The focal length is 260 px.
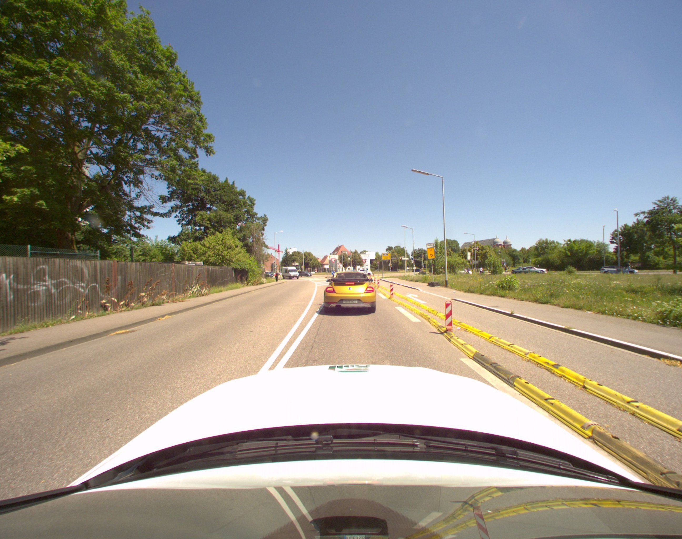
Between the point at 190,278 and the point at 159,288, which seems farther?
the point at 190,278

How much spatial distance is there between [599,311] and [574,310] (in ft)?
1.82

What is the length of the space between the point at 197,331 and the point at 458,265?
135 ft

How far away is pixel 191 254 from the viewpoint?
93.7 feet

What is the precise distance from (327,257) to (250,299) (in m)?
29.2

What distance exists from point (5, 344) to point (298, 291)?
14062 mm

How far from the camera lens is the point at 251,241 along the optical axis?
1438 inches

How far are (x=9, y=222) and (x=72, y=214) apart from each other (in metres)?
3.28

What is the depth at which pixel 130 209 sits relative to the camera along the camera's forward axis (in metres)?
21.1

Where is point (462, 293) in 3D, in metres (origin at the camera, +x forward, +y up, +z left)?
(14.96, -1.50, -6.84)

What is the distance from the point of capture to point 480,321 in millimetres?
7218

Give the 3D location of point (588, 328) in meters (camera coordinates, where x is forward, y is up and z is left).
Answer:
(5.89, -1.37, -5.61)

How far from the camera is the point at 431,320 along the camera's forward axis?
23.5 feet

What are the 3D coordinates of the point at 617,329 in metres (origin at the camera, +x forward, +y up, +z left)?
(5.73, -1.36, -6.10)

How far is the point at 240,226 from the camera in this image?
1371 inches

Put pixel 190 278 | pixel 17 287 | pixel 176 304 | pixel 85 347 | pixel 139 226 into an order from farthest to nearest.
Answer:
pixel 139 226 > pixel 190 278 > pixel 176 304 > pixel 17 287 > pixel 85 347

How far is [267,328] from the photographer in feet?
22.5

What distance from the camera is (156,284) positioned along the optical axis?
11.6 m

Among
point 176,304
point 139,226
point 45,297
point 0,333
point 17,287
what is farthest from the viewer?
point 139,226

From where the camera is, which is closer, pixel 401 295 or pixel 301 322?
pixel 301 322

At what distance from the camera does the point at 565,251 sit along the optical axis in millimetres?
60410

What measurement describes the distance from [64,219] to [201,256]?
13.3 meters

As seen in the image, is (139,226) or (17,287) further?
(139,226)
